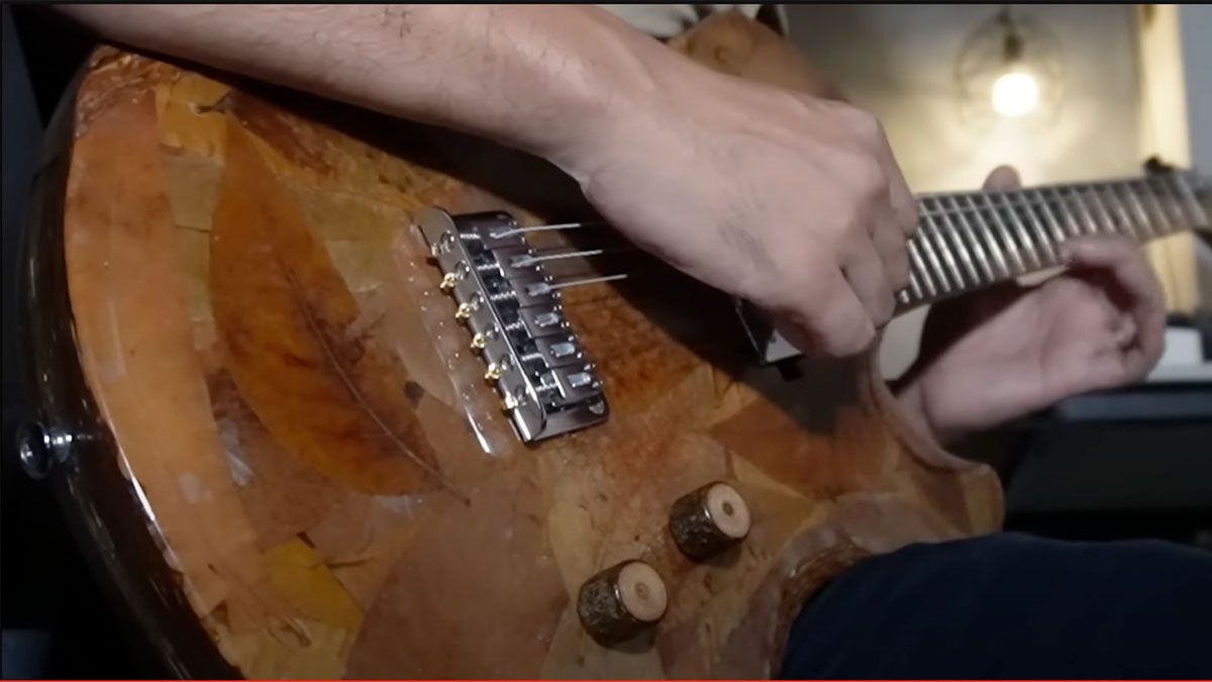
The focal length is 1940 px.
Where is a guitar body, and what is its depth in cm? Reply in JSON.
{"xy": [389, 421], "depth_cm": 59.6}
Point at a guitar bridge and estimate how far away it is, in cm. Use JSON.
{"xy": [514, 323], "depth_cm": 63.3}
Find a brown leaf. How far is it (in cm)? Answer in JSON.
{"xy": [154, 360], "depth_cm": 55.1}
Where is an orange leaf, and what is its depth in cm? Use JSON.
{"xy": [304, 339], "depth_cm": 58.6}
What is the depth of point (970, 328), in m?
0.91
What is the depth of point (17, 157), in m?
0.78
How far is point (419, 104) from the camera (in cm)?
61.3
